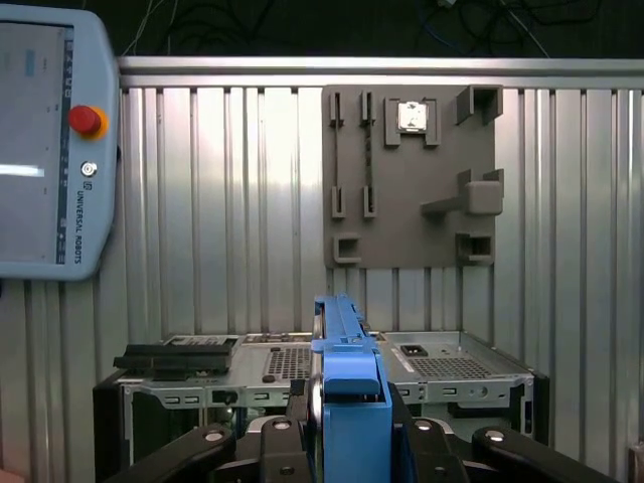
camera-to-point at x=457, y=321 distance (mm): 489
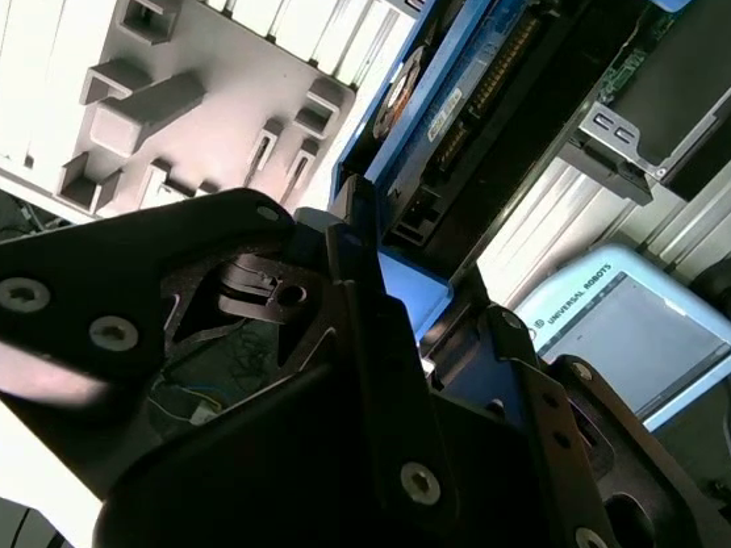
camera-to-point at x=254, y=44 distance (mm): 422
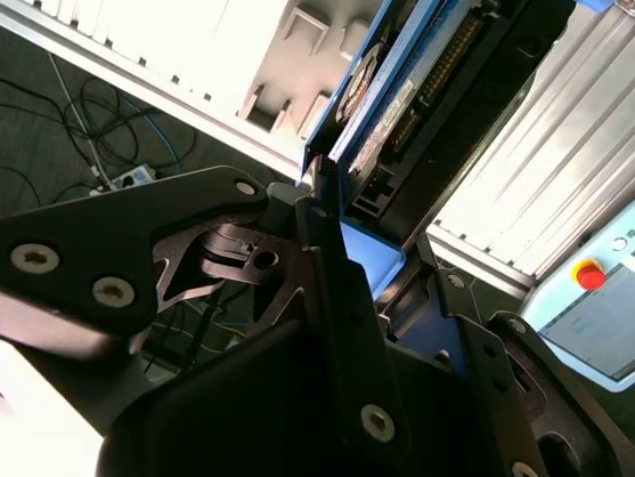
camera-to-point at x=552, y=255 distance (mm): 587
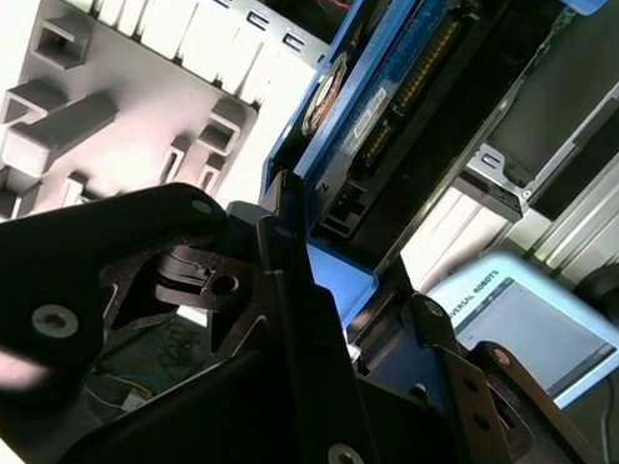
camera-to-point at x=462, y=362 distance (mm): 103
